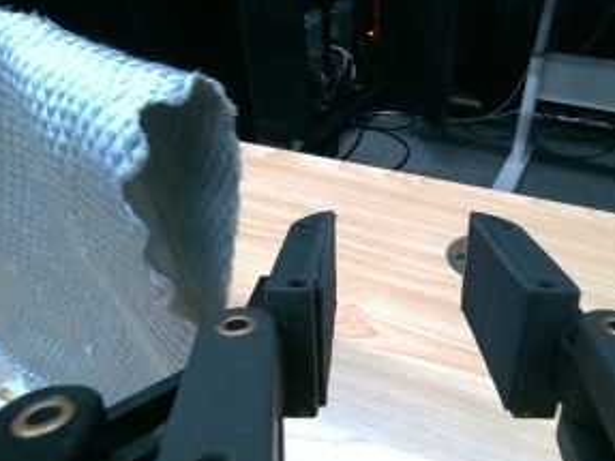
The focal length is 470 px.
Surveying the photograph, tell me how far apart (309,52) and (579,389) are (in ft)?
5.375

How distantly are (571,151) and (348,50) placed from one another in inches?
35.44

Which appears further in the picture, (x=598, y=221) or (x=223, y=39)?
(x=223, y=39)

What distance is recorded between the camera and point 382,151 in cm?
170.3

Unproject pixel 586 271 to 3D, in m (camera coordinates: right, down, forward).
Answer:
(0.182, 0.027, 0.284)

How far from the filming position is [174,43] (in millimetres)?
1479

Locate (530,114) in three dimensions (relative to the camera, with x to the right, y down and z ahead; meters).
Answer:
(0.690, -0.360, 1.372)

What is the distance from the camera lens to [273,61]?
145.6 centimetres

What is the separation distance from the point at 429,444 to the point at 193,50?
153.4 cm

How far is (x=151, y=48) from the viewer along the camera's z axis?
56.31 inches

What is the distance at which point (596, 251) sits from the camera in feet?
0.971

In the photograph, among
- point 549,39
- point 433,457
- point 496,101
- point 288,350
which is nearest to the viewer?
point 288,350

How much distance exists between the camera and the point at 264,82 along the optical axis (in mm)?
1488

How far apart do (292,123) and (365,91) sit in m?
0.433

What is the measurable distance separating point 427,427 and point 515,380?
155 millimetres

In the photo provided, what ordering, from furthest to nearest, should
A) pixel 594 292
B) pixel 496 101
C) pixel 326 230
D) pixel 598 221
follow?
pixel 496 101 > pixel 598 221 > pixel 594 292 > pixel 326 230

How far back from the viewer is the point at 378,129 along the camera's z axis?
183.6 cm

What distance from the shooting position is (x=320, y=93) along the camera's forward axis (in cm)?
166.0

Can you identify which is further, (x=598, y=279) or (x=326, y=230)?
(x=598, y=279)

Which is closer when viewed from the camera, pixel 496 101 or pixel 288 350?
pixel 288 350

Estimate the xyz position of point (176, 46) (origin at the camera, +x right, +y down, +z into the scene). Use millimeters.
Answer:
(-394, -564, 1484)

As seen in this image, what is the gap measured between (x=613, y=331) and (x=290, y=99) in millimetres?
1526

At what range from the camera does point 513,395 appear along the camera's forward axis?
0.268ft
